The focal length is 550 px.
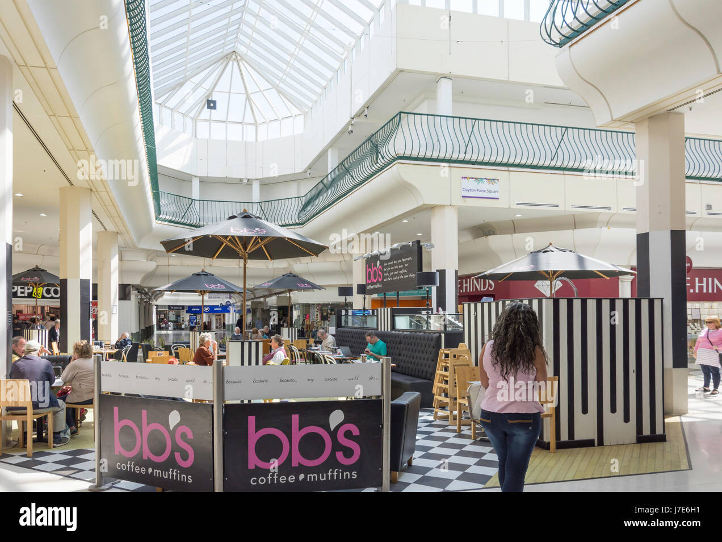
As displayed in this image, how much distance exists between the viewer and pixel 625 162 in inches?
562

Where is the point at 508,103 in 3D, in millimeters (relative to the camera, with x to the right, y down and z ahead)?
(4213, -4763, 15751)

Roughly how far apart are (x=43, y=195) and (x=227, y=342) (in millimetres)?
6119

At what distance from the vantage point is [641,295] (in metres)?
7.49

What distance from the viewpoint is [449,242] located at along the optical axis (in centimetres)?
1268

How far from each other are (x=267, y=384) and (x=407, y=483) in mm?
1613

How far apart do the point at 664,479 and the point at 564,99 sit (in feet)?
44.1

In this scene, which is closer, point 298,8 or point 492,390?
point 492,390

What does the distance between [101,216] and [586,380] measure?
1085 cm

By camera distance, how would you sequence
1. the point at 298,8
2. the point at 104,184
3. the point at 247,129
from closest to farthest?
1. the point at 104,184
2. the point at 298,8
3. the point at 247,129

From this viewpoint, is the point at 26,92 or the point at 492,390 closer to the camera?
the point at 492,390

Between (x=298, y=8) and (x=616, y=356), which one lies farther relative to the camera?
(x=298, y=8)

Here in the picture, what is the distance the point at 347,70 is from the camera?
17655mm

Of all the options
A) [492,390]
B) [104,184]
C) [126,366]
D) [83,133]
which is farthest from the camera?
[104,184]

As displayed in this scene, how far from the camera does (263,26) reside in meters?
19.2

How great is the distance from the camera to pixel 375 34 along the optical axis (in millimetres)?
14970

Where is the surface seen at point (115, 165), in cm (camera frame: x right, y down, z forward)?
(-405, -175, 910)

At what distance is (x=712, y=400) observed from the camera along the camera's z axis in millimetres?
8574

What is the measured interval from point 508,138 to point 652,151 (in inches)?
275

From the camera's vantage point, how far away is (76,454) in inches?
222

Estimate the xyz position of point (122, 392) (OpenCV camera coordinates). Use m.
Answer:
(-1.81, 0.92, 4.19)

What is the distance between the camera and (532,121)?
15.9 m

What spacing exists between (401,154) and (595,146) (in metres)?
5.66
